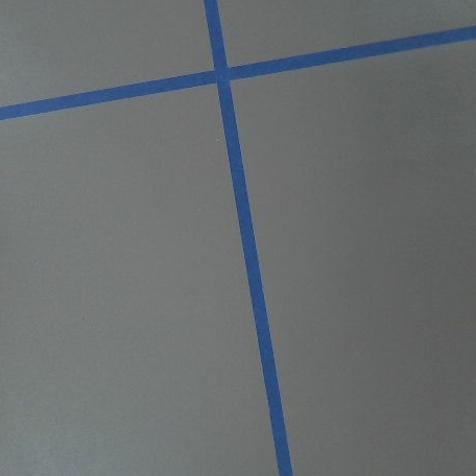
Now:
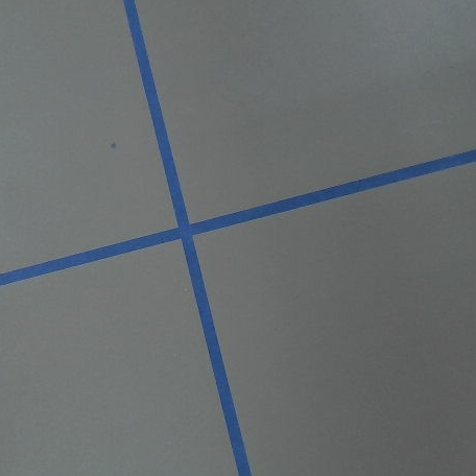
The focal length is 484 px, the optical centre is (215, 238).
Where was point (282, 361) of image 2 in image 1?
[314, 225]
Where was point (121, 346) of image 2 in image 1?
[142, 195]
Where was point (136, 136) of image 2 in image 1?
out of view
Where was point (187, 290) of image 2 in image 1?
[218, 141]
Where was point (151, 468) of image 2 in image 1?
[165, 324]
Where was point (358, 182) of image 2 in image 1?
[419, 36]
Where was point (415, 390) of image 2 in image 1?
[453, 266]
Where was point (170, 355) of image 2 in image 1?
[194, 209]
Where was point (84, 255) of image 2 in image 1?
[107, 92]
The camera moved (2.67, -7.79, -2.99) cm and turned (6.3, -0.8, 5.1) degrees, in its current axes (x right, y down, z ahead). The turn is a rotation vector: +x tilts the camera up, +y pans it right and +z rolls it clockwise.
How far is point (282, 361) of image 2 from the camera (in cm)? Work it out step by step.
Same point in image 1: (314, 225)
Lens distortion: small
Corrected for the turn = (314, 225) rotated by (-6.3, 0.8, -5.1) degrees = (322, 269)
Shift in y = 269 - 361 = -92 px
Pixels from centre = 269 - 238 = 31 px
Depth = (focal length * move down - pixels from centre * move ahead) / shift = (484 * (-7.79) - 31 * (-2.99)) / (-92) = (-3770.36 - (-92.69)) / (-92) = -3677.67 / (-92) = 40.0 cm
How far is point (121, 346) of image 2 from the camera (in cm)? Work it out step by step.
Same point in image 1: (142, 195)
Lens distortion: small
Corrected for the turn = (142, 195) rotated by (-6.3, 0.8, -5.1) degrees = (148, 255)
Shift in y = 255 - 346 = -91 px
Pixels from centre = 255 - 238 = 17 px
Depth = (focal length * move down - pixels from centre * move ahead) / shift = (484 * (-7.79) - 17 * (-2.99)) / (-91) = (-3770.36 - (-50.83)) / (-91) = -3719.53 / (-91) = 40.9 cm
